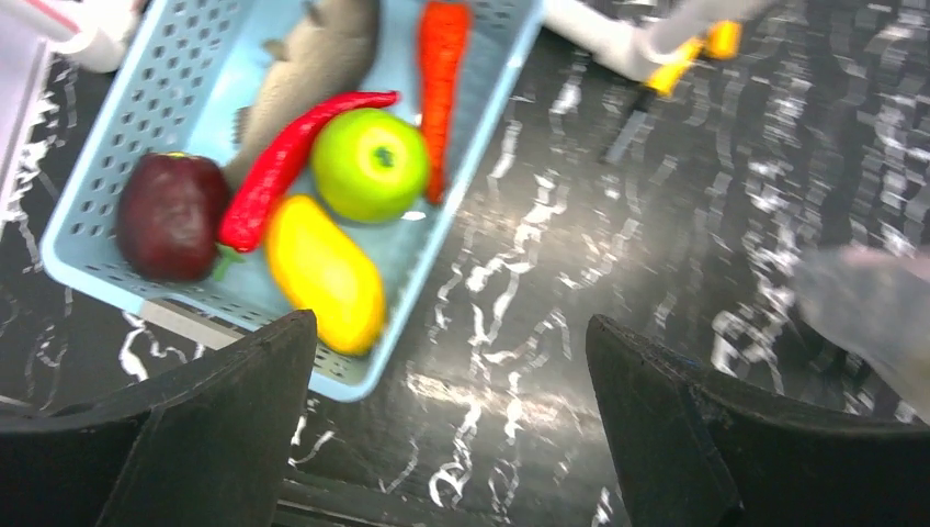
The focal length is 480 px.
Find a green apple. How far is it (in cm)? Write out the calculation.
Location: (370, 156)
Endpoints: (310, 166), (429, 166)
Span in pixels = 429 − 310 = 119 px
Physical span ≈ 7.7 cm
Distance from the camera = focal length × physical span / span in pixels = 480 × 7.7 / 119 = 31.1 cm
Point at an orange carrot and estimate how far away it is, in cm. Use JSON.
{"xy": [443, 22], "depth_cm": 33.4}
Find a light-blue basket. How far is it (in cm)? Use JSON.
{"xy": [192, 71], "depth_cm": 31.9}
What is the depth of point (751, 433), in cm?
6.7
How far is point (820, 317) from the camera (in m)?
0.403
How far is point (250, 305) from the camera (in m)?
0.347
